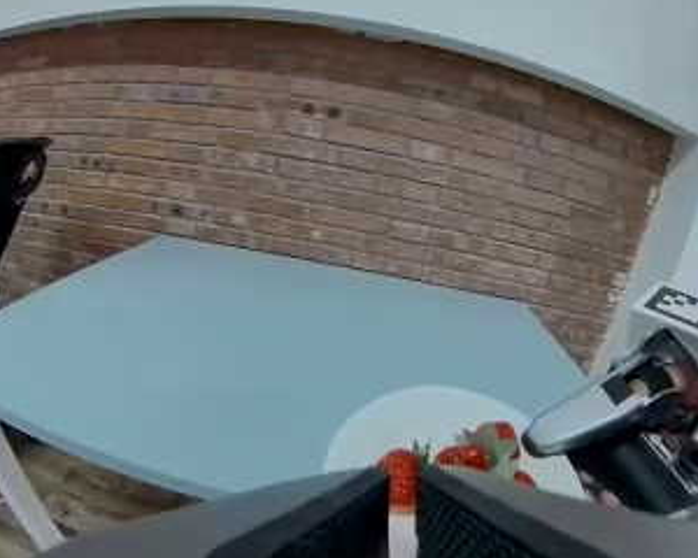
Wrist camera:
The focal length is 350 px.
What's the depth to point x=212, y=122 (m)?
Maybe 0.987 metres.
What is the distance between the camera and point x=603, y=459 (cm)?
The camera is 17.7 centimetres from point x=603, y=459.
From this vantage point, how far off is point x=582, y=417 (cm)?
I'd estimate 17.8 centimetres.
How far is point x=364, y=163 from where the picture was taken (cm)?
97.5 centimetres, roughly.
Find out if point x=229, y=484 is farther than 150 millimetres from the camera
Yes.
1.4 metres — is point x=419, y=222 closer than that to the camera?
Yes.
